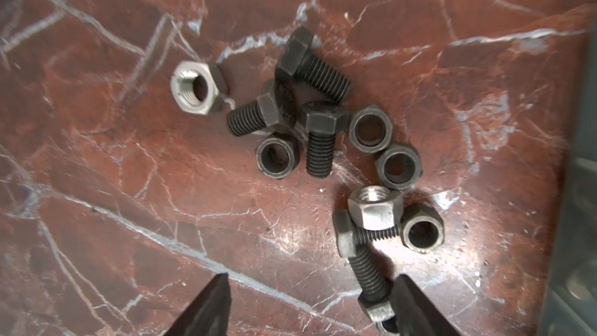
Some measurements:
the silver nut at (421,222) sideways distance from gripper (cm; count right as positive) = +6
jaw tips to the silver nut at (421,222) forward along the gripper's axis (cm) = 4
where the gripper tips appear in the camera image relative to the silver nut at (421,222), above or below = below
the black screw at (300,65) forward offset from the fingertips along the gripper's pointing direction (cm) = 5
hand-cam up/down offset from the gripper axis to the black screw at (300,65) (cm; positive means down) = -7
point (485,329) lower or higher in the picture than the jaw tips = lower
